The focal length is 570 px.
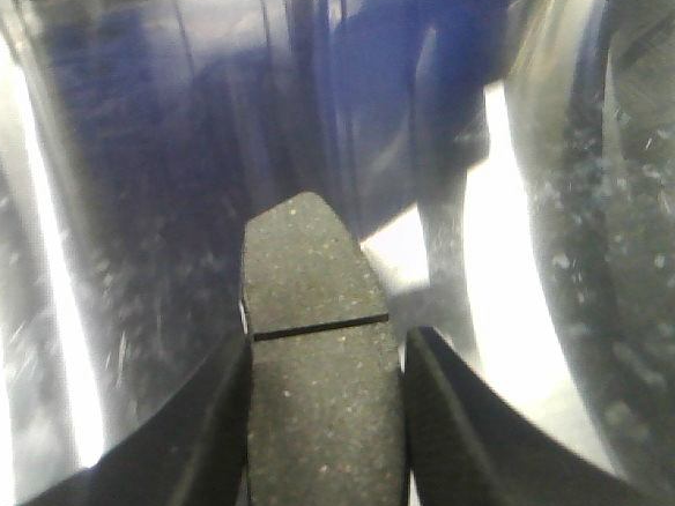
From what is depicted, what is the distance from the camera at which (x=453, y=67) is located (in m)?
0.454

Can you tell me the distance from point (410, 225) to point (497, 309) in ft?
0.241

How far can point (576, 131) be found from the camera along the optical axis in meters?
0.428

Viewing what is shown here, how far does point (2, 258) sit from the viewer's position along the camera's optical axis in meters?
0.322

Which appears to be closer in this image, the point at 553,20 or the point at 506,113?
the point at 506,113

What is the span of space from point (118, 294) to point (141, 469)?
263 mm

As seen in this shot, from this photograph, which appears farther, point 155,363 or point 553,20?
point 553,20

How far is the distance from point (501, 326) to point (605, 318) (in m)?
0.065

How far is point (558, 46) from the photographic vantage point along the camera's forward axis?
1.585 feet

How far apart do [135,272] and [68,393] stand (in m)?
0.072

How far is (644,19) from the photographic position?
20.26 inches

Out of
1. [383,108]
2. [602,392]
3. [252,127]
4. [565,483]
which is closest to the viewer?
[565,483]

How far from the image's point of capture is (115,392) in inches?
11.38

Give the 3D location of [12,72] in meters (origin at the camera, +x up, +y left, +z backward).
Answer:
(0.127, 0.227, -0.393)

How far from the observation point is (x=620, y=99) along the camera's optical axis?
0.452m

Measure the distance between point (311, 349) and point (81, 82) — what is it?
34.7 centimetres

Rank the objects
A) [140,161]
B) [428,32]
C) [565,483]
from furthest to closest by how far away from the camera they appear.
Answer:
[428,32] > [140,161] > [565,483]

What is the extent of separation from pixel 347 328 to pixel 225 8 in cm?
40.2

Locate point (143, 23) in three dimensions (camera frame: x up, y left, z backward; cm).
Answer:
(17.8, 15.0, -43.6)

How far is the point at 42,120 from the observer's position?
374 mm

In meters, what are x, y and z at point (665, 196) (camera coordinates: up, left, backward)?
(0.039, -0.227, -0.402)

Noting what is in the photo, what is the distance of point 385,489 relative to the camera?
0.355 ft

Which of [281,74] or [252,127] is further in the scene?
[281,74]
